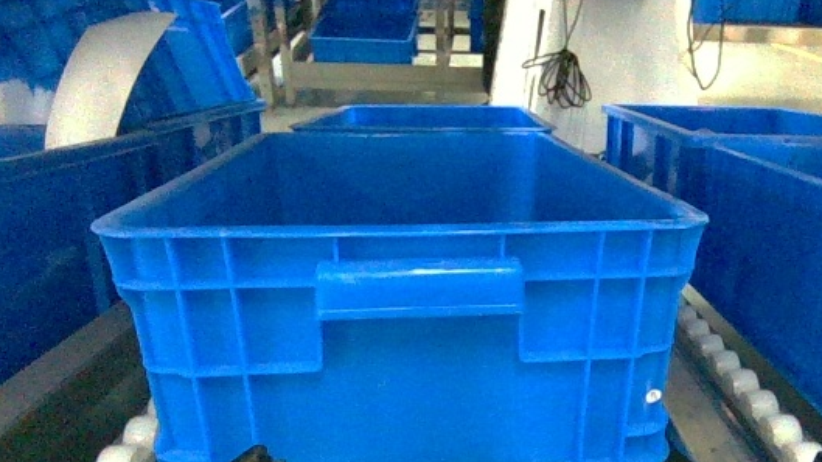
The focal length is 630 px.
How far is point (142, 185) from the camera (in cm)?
66.3
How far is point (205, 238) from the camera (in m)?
0.298
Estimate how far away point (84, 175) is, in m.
0.556
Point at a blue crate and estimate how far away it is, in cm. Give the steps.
Location: (418, 304)
Endpoints: (135, 321), (681, 288)
Size in pixels = √((681 - 135)² + (321 - 288)²) = 547 px
Real size ≈ 28.7 cm
Distance from the camera = focal length × real size / size in pixels = 630 × 28.7 / 547 = 33.1 cm
